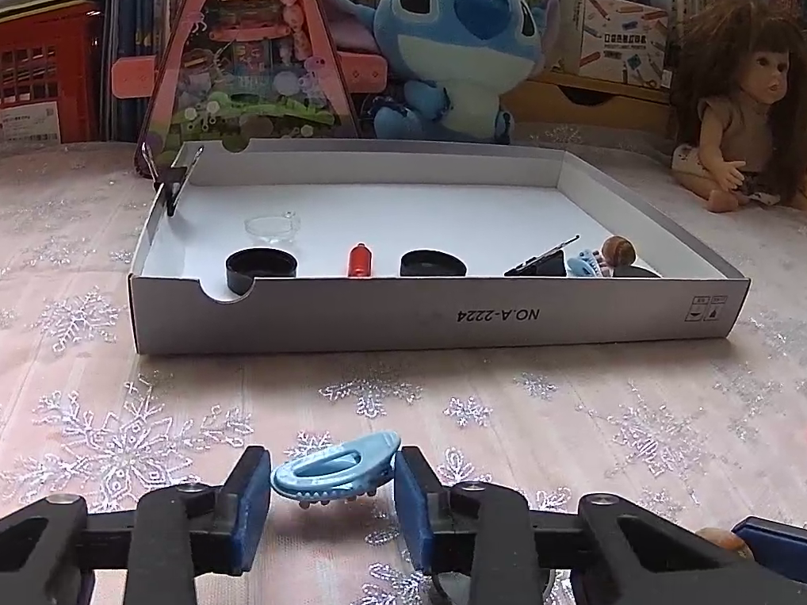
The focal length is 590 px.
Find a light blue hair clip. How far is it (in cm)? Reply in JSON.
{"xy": [336, 470], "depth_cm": 16.2}
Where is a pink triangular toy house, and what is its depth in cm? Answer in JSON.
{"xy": [253, 40], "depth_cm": 43.0}
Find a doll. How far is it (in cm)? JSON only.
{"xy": [743, 104], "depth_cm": 49.0}
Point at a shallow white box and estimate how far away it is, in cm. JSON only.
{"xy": [434, 326], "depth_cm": 24.1}
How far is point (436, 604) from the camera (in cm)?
14.4
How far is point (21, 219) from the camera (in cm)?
35.4
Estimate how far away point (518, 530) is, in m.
0.085
